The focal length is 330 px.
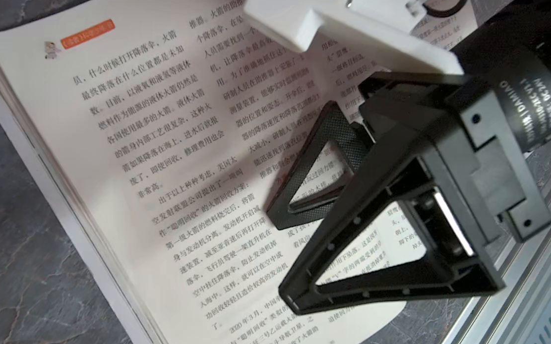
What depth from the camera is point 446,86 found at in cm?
13.4

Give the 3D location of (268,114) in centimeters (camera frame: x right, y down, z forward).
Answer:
(-0.5, -3.6, 23.1)

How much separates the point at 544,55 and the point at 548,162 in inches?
11.29

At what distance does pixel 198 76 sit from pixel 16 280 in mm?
148

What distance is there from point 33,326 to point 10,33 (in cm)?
14.7

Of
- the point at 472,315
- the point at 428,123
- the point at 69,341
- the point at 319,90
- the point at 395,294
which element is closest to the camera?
the point at 428,123

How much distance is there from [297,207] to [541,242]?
298 millimetres

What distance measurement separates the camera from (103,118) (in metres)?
0.19

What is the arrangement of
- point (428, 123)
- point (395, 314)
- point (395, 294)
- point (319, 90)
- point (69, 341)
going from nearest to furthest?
point (428, 123) < point (395, 294) < point (69, 341) < point (319, 90) < point (395, 314)

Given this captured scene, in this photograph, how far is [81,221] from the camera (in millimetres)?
184

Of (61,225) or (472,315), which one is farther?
(472,315)

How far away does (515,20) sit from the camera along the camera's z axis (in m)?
0.15

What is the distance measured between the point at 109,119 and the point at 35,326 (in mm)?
115

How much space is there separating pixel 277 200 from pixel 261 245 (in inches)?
1.24

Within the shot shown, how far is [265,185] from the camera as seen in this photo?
0.23 metres

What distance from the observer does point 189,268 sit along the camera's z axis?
207 millimetres

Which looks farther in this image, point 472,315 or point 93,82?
point 472,315

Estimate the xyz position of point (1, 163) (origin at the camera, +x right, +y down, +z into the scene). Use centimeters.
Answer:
(-14.4, -0.4, 17.0)

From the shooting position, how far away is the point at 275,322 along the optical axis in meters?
0.23

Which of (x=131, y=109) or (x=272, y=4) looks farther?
(x=131, y=109)

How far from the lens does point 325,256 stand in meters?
0.14

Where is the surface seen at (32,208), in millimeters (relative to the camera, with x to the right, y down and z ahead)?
(-131, 19, 175)

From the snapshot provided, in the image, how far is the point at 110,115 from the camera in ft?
0.63
